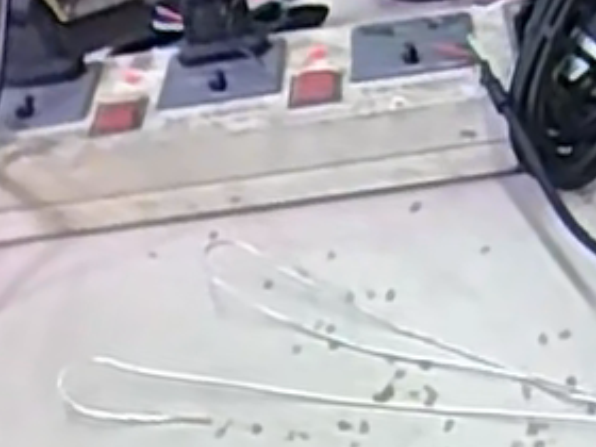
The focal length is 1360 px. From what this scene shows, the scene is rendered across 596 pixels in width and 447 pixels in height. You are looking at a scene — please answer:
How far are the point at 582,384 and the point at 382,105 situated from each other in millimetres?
109

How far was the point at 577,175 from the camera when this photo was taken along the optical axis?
0.376 m

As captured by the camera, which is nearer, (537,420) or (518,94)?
(537,420)

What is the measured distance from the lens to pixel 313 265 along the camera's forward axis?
37.3cm

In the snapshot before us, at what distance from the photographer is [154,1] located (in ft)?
1.645

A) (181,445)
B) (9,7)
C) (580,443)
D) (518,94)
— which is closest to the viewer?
(580,443)

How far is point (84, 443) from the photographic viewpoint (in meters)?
0.330

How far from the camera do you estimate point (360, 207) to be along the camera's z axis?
1.285 ft

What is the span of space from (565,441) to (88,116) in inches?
6.96

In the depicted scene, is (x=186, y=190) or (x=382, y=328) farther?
(x=186, y=190)

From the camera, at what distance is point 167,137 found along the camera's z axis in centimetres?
38.7

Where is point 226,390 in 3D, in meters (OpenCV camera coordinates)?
(-0.017, 0.040, 0.329)

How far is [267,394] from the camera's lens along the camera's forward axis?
1.071ft

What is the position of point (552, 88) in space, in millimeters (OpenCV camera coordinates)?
(70, -38, 372)

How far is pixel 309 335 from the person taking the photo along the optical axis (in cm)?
34.5

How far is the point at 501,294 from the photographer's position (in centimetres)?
34.2

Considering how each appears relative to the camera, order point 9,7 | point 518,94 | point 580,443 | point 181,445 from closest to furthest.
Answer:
point 580,443 → point 181,445 → point 518,94 → point 9,7

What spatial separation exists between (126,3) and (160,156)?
13.2cm

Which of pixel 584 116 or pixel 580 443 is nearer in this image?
pixel 580 443

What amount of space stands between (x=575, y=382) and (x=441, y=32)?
0.450 ft

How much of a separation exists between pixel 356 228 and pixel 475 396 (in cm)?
8.6

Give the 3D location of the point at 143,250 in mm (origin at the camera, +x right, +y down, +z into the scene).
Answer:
(-44, 8, 397)

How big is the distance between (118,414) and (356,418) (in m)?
0.059
